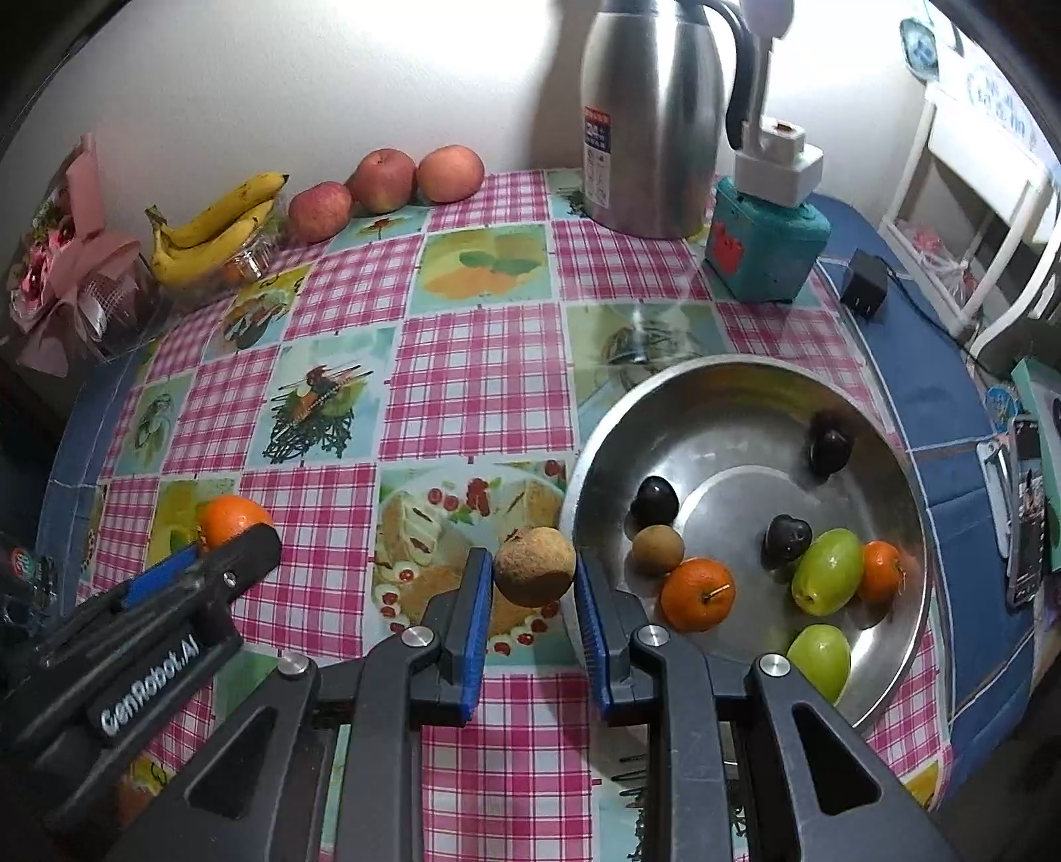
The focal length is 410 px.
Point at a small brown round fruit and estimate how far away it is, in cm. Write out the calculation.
Position in the image: (536, 561)
Edge pixels: (494, 567), (574, 567)
Size in the image = 574 − 494 = 80 px
Real size ≈ 2.3 cm
Depth = focal length × real size / size in the image = 410 × 2.3 / 80 = 11.8 cm
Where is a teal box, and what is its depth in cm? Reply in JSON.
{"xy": [764, 246], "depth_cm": 22.6}
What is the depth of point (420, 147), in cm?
36.5
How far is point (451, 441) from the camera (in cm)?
24.8
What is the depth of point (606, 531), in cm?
20.8
